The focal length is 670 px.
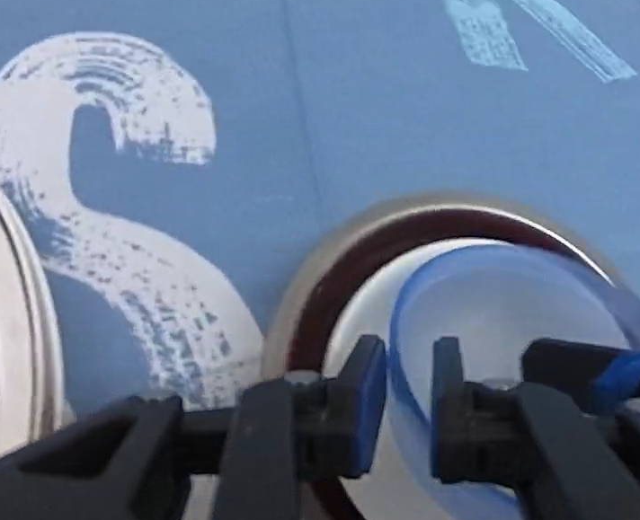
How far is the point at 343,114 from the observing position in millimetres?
297

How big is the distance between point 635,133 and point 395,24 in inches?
5.79

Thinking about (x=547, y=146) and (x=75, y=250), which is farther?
(x=547, y=146)

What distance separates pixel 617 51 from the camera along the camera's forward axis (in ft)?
1.206

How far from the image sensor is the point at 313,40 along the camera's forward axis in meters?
0.312

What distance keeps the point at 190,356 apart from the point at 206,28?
15.5 cm

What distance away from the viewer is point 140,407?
0.102 metres

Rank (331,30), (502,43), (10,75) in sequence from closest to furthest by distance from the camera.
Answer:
(10,75)
(331,30)
(502,43)

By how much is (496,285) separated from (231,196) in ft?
0.382

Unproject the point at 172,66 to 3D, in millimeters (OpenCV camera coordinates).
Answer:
(-68, -84, 287)

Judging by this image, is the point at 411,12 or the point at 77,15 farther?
the point at 411,12

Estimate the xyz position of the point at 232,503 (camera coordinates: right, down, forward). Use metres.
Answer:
(-0.011, 0.028, 0.073)

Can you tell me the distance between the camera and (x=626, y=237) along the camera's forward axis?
30.5cm

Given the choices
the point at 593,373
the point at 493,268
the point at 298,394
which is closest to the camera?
the point at 298,394

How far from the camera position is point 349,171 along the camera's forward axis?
0.935 ft

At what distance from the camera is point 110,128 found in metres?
0.267

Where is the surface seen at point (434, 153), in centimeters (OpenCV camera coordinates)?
(5.2, -4.9, 30.0)

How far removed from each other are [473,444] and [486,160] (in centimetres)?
22.5

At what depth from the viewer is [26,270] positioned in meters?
0.182

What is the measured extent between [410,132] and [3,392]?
0.206 meters

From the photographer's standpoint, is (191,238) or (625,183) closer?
(191,238)

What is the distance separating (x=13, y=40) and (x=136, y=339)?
150 mm

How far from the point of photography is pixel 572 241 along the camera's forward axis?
23.9cm
